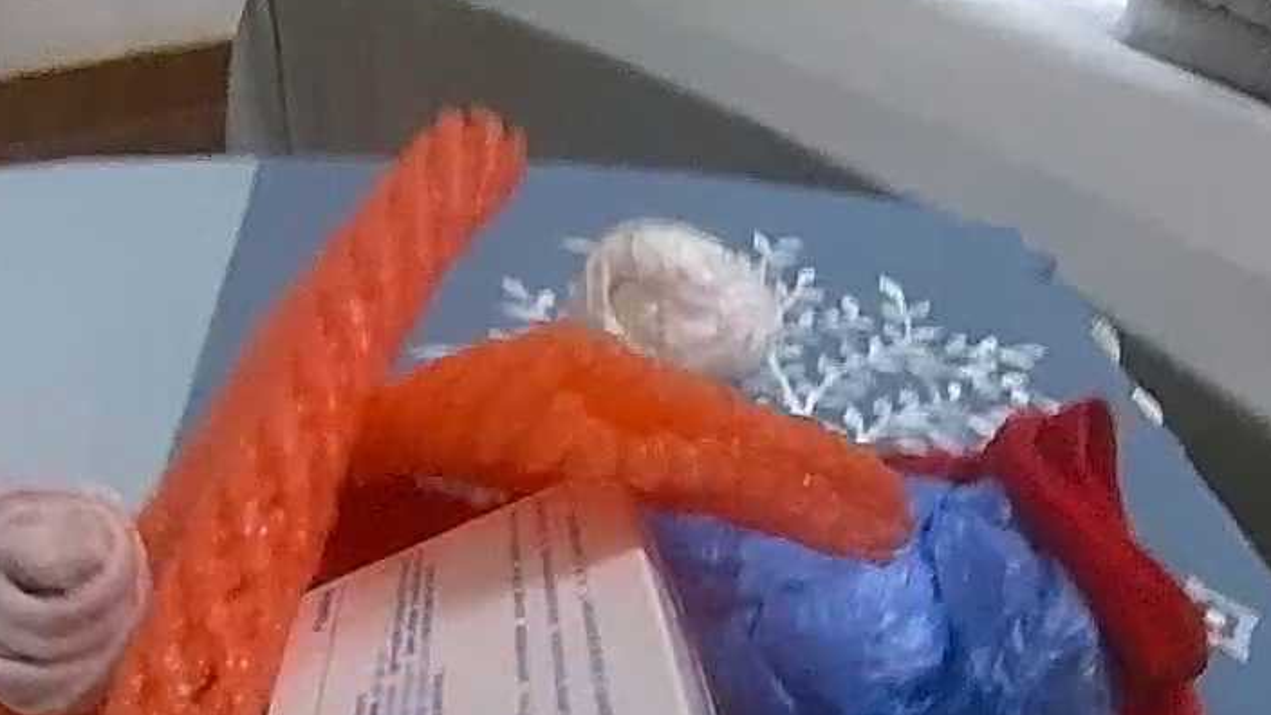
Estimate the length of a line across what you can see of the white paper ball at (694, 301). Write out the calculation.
Physical size ≈ 5.7 cm
Endpoints: (588, 256), (775, 336)
Apparent size = √((775 − 588)² + (336 − 256)²) = 203 px
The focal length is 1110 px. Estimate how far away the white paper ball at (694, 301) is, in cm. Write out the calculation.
Depth = focal length × physical size / apparent size = 1110 × 5.7 / 203 = 31.2 cm
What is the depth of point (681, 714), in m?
0.109
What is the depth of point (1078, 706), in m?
0.170
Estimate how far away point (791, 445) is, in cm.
15.9
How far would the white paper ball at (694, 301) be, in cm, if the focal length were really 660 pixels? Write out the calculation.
Depth = focal length × physical size / apparent size = 660 × 5.7 / 203 = 18.5 cm
